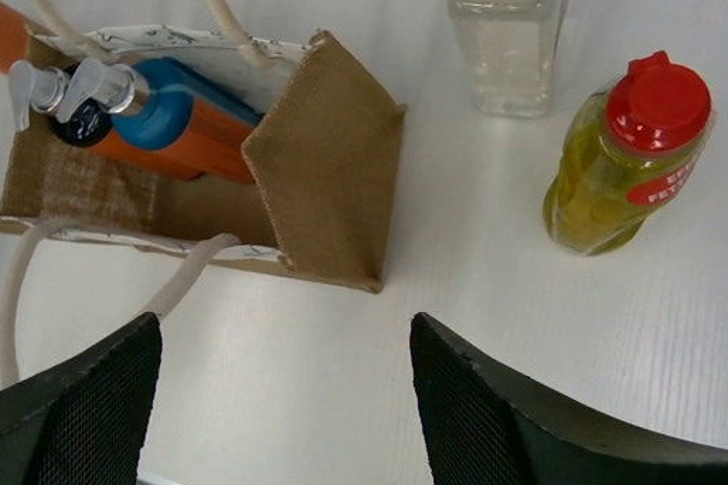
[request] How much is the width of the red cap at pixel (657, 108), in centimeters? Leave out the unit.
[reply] 2.9
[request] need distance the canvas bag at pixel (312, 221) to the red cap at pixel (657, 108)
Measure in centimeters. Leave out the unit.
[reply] 18.3
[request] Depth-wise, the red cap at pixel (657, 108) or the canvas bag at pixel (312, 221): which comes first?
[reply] red cap
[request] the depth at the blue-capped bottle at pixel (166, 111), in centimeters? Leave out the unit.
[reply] 32.9
